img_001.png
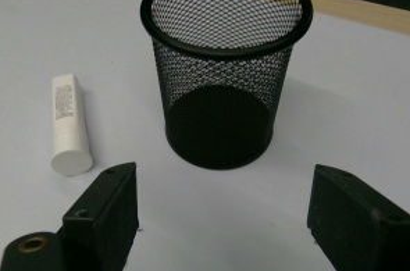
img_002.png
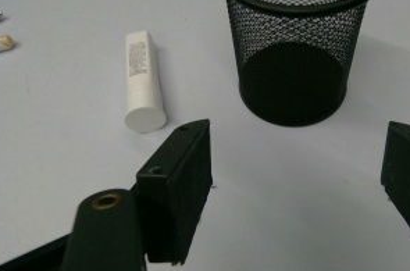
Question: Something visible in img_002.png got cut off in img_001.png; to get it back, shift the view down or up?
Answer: down

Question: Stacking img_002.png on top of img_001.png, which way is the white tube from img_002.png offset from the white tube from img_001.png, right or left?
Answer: right

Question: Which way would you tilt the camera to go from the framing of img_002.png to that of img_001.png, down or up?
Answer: up

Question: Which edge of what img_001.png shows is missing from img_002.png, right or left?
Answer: right

